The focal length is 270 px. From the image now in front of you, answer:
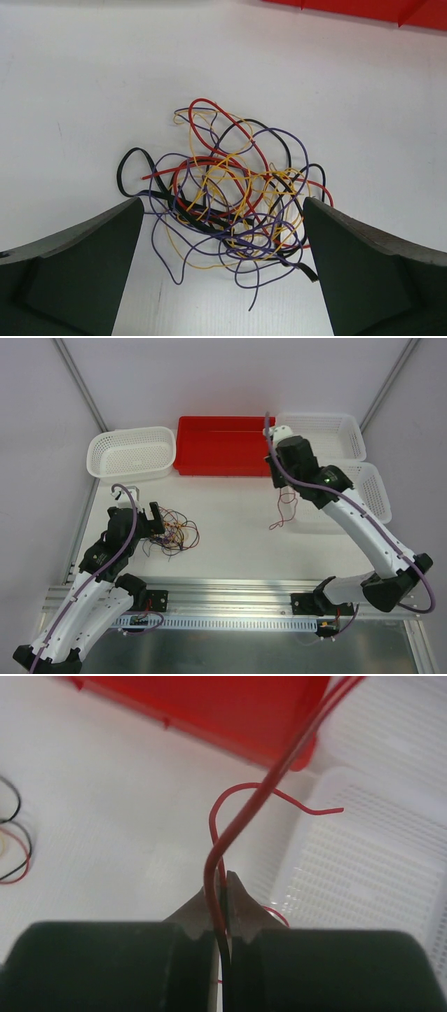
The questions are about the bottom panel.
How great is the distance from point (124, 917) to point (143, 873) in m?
0.070

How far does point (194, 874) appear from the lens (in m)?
0.426

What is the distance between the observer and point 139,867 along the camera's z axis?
1.367 ft

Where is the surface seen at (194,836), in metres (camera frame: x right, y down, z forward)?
(-0.047, -0.017, 0.430)

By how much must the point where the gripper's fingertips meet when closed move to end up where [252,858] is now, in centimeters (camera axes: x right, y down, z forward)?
(4.8, 0.0, 29.0)

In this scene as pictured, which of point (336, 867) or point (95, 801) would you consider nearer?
point (95, 801)

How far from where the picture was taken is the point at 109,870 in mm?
411

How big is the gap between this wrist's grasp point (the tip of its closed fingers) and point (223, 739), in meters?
0.287

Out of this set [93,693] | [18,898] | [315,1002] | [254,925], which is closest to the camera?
[315,1002]

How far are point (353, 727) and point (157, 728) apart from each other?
13.41 inches

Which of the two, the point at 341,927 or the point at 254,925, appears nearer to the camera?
the point at 254,925

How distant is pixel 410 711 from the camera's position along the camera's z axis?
49.6 centimetres

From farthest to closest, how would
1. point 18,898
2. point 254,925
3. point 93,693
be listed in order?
point 93,693 → point 18,898 → point 254,925

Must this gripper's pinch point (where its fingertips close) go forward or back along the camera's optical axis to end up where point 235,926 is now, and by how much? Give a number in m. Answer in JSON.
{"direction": "back", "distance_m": 0.073}

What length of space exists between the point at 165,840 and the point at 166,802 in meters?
0.061

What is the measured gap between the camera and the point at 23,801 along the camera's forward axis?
1.318ft

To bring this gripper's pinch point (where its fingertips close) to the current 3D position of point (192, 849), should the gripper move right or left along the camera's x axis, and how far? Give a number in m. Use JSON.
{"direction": "left", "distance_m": 0.049}

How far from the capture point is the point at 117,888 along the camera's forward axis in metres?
0.411

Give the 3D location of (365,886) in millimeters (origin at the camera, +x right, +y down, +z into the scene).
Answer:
(239, 65, 458)

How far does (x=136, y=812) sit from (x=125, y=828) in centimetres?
2.9

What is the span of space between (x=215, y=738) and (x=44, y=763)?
0.857 ft

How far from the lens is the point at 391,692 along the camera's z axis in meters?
0.493

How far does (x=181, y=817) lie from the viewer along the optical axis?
42.9cm

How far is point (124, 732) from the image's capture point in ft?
1.401

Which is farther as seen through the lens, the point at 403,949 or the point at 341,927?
the point at 341,927

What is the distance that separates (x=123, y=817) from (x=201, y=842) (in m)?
0.126

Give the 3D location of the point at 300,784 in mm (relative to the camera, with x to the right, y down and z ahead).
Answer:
(128, -105, 458)
